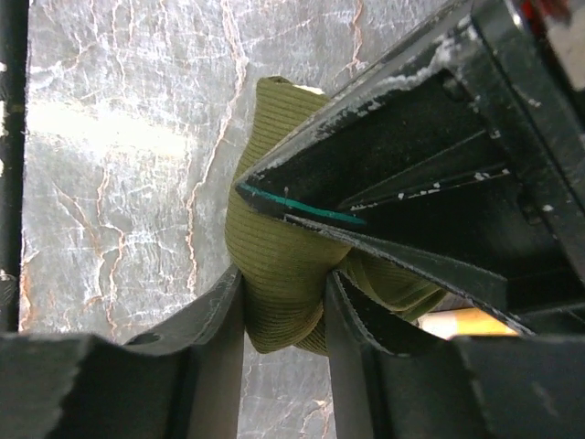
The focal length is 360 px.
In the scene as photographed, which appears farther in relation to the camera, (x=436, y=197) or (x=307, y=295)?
(x=307, y=295)

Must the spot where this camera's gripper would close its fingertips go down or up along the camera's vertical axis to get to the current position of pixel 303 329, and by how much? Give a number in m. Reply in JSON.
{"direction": "down", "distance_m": 0.022}

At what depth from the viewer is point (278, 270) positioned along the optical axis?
12.4cm

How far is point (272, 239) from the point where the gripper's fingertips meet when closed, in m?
0.033

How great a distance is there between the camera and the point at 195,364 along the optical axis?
0.207ft

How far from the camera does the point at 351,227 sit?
10.2 cm

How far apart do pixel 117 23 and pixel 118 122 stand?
3.4cm

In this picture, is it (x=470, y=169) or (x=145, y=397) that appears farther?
(x=470, y=169)

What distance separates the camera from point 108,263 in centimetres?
15.4

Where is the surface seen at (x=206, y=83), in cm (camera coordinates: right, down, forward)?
(-3.2, -5.2, 13.5)

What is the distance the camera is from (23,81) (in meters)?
0.127

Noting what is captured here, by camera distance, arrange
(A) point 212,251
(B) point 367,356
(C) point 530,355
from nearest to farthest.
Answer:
(C) point 530,355 → (B) point 367,356 → (A) point 212,251

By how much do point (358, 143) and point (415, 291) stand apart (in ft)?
0.351

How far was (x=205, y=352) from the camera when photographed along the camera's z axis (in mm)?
71

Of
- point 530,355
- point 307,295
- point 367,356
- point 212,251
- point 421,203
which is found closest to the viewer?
point 530,355

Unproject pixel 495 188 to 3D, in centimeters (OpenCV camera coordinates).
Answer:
(4.5, -0.7, 7.8)

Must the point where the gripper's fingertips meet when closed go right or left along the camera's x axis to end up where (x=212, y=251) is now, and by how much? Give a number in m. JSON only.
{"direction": "left", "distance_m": 0.033}

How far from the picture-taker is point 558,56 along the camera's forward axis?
52 mm

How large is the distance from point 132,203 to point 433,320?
15.3 cm

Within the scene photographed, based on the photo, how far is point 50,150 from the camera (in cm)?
13.6

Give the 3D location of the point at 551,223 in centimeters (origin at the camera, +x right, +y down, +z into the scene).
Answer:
(5.2, 0.1, 7.1)

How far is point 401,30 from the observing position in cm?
13.9

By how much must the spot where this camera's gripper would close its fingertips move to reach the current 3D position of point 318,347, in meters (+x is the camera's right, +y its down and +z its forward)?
(0.014, 0.035, 0.010)

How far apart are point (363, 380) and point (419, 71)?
0.199 feet

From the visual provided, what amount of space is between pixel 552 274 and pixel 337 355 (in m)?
0.061

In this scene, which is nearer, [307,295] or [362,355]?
[362,355]

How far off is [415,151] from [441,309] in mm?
132
